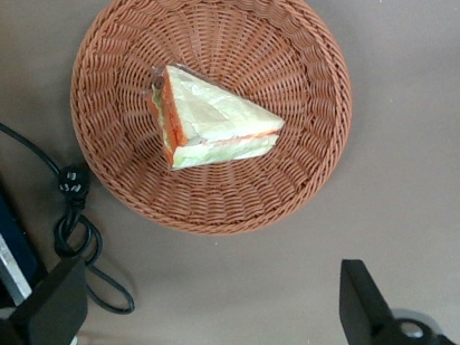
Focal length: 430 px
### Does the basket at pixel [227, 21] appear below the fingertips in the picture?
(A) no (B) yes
A

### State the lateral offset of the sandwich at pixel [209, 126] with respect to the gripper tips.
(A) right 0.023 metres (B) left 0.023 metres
B

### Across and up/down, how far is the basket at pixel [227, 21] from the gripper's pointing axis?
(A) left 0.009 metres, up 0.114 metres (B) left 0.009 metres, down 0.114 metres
A

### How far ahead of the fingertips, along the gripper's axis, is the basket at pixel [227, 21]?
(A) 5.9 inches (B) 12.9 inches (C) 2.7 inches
B

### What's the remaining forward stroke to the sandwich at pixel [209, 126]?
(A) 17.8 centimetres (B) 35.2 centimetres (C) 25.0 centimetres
C

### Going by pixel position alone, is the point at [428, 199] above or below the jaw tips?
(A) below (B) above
B

